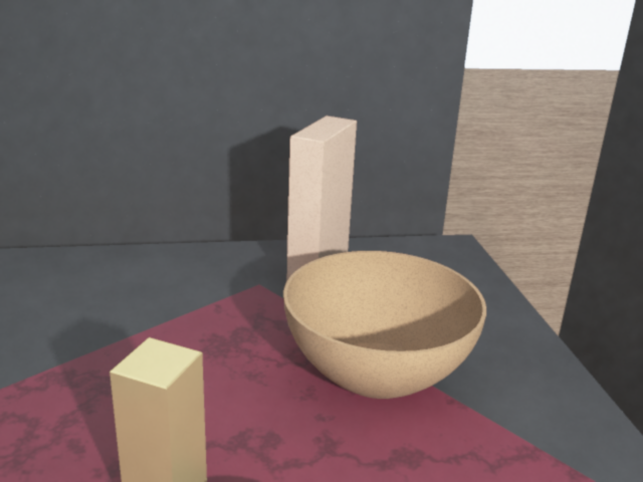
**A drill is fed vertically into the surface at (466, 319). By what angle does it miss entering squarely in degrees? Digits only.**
69

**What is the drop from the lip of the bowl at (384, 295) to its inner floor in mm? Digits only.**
71

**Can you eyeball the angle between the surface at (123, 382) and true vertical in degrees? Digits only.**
0

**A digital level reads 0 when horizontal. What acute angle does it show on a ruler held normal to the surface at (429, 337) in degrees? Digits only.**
42

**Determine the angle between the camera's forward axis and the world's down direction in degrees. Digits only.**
65

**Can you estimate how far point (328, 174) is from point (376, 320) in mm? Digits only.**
146

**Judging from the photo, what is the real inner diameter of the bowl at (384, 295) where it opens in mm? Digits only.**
155

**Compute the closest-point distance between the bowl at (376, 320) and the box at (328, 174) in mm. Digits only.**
57

